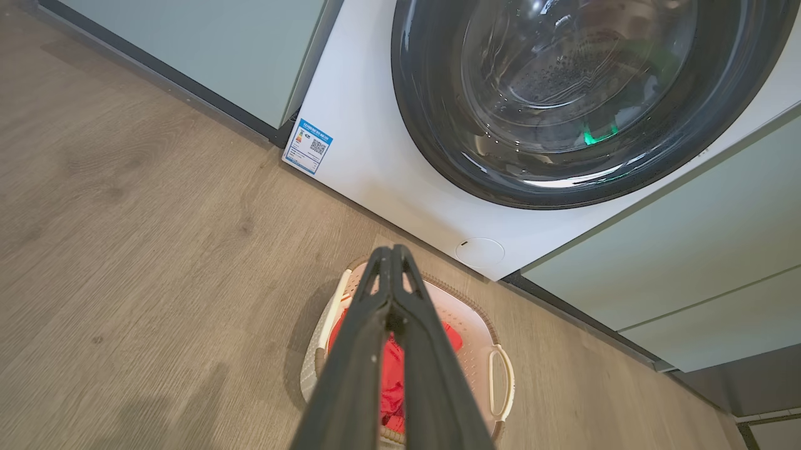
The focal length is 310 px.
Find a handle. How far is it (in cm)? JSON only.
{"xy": [499, 416], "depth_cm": 43.2}
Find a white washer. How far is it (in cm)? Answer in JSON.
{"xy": [352, 147], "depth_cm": 59.3}
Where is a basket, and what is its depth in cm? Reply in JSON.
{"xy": [460, 311], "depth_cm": 53.5}
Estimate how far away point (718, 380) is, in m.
1.088
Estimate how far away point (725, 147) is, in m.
0.465
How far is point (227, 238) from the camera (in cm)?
52.6
